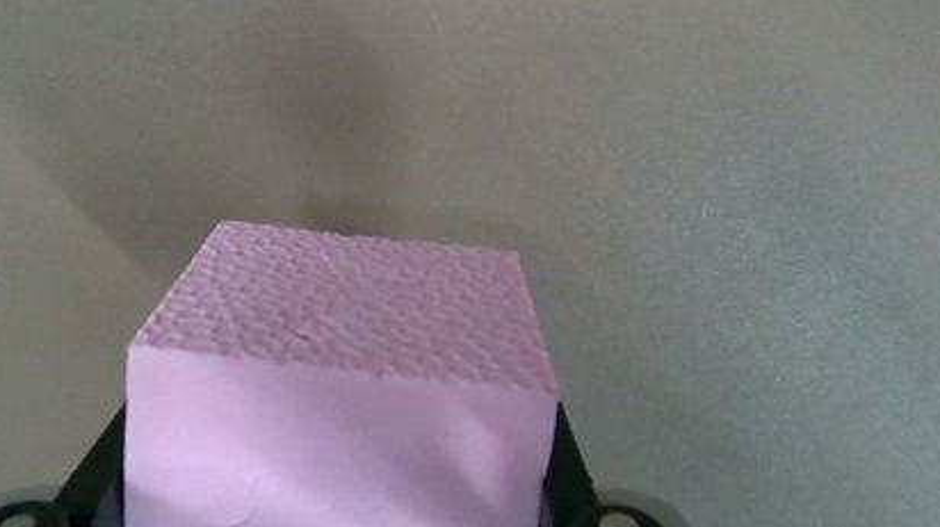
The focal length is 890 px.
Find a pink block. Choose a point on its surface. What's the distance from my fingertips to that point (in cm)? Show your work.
Where the fingertips would meet: pixel (341, 469), depth ≈ 16.4 cm
Pink block: pixel (341, 398), depth ≈ 12.3 cm
Ahead = object depth - fingertip depth = 12.3 - 16.4 = -4.1 cm
Right of the fingertips ≈ 0.3 cm
Down from the fingertips ≈ -2.6 cm
Distance = √(ahead² + right² + down²) = √((-4.1)² + 0.3² + (-2.6)²) = 4.9 cm
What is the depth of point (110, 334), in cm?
24.9
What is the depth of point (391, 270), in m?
0.163
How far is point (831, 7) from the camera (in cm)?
21.9
